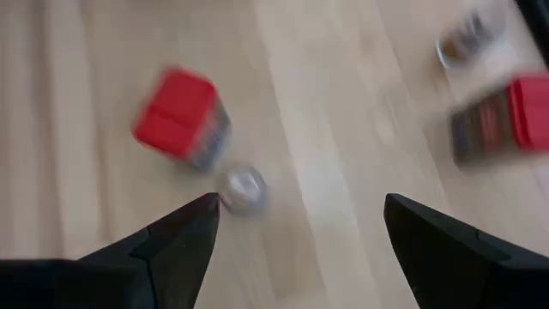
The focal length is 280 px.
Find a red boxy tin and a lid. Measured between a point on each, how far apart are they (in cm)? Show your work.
Red boxy tin: at (502, 124), depth ≈ 22.5 cm
Lid: at (528, 88), depth ≈ 21.2 cm
Gap across the image ≈ 2.7 cm
Depth gap = 22.5 - 21.2 = 1.3 cm
Straight-line distance = sqrt(gap across the image^2 + depth gap^2) = sqrt(2.7^2 + 1.3^2) = 3.0 cm
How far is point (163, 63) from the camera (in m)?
0.306
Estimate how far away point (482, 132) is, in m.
0.247
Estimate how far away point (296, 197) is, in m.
0.273
